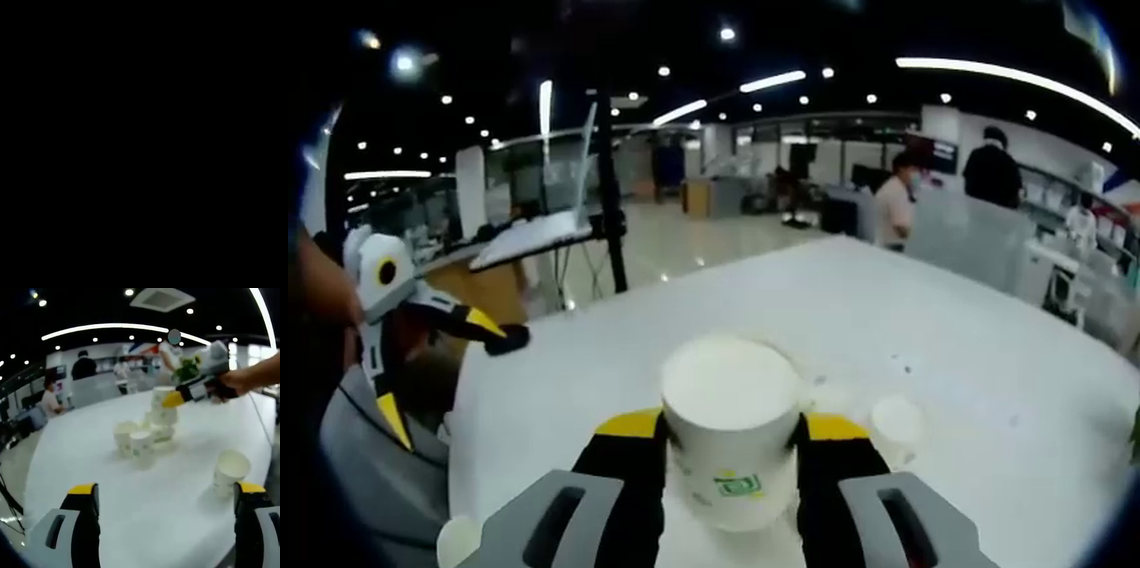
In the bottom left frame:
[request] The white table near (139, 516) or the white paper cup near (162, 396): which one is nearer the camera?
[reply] white table
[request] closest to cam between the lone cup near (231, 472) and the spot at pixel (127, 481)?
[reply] lone cup near (231, 472)
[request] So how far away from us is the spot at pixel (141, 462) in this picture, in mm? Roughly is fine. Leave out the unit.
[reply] 297
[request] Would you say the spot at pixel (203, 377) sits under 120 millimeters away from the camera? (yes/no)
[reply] No
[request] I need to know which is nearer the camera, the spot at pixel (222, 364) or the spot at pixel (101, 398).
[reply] spot at pixel (222, 364)
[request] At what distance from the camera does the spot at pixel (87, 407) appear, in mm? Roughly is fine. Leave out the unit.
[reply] 1012
